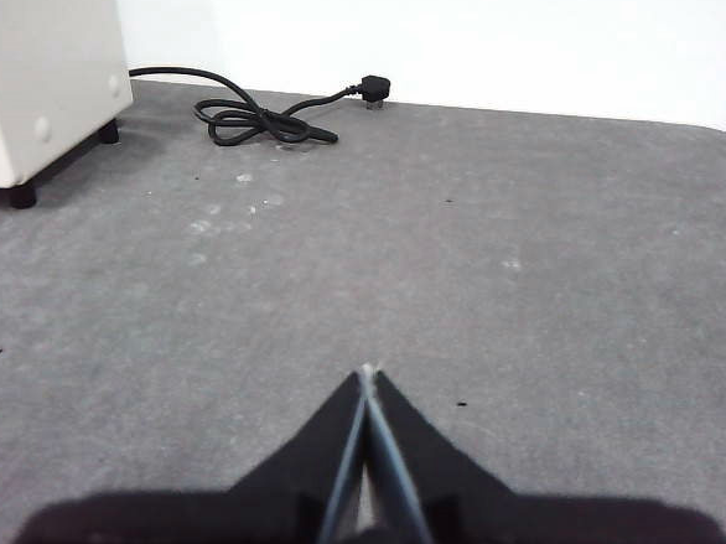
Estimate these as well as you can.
1. What's the difference between how far the spot at pixel 496,88 is and how far the oven at pixel 31,82 is from the camera?
A) 55.7 cm B) 30.4 cm
B) 30.4 cm
